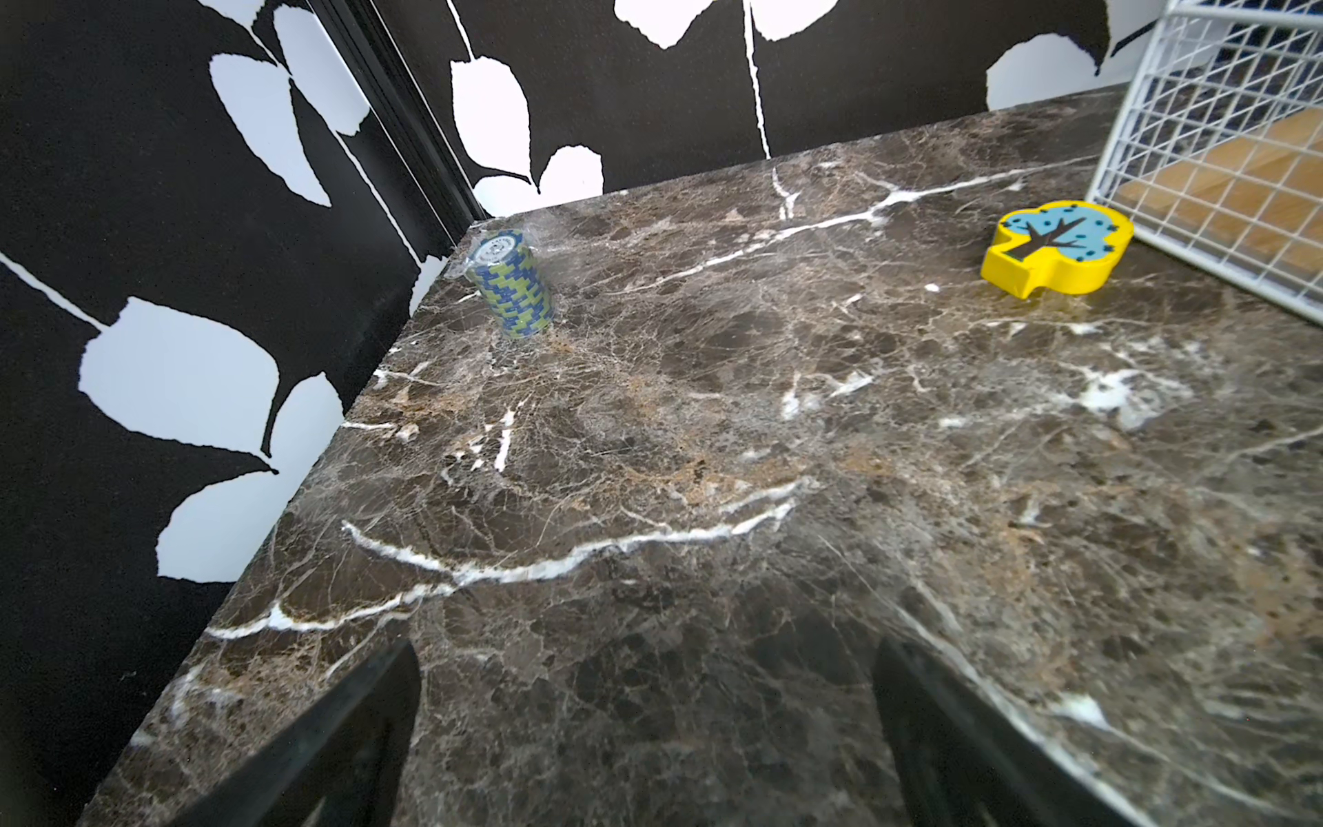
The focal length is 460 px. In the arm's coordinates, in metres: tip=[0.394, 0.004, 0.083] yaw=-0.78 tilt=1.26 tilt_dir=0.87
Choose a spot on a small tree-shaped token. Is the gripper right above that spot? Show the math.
Small tree-shaped token: at (1058, 245)
Going straight down, the gripper lands at: (705, 739)
Offset right in the image ≈ 0.180 m
Offset up in the image ≈ 0.163 m
Image right, in the arm's axes = (cos(yaw), sin(yaw)) = (cos(-0.78), sin(-0.78)) = (0.711, -0.703)
Image up, in the arm's axes = (-sin(yaw), cos(yaw)) = (0.703, 0.711)
Move = offset right × image right + offset up × image up = 0.180 × (0.711, -0.703) + 0.163 × (0.703, 0.711) = (0.243, -0.011) m
Target = tip + move = (0.394, 0.004) + (0.243, -0.011) = (0.637, -0.007) m
Distance to move = √(0.243² + (-0.011)²) = 0.243 m
Lined up (within 0.02 m)? 0.243 ≥ 0.02, so no
